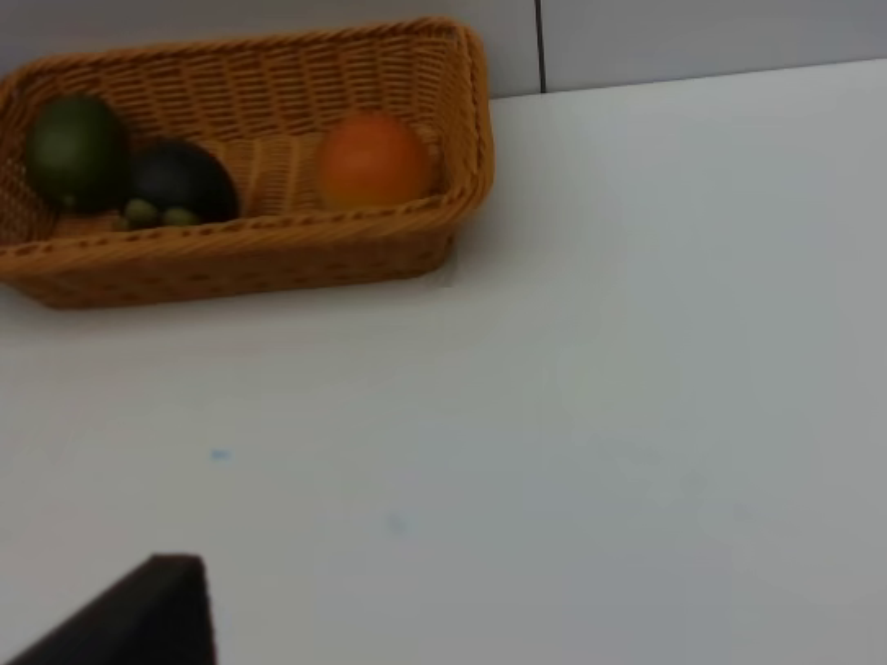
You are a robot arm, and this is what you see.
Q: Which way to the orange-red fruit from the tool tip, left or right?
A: Looks like left.
